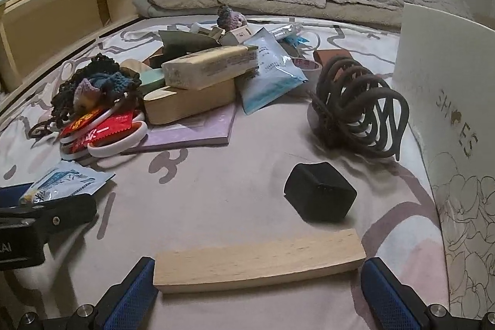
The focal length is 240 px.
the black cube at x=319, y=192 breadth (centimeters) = 3.9
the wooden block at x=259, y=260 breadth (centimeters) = 2.0
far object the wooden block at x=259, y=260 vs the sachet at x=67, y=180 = sachet
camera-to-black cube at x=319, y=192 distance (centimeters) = 11.6
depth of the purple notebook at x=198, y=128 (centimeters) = 17.8
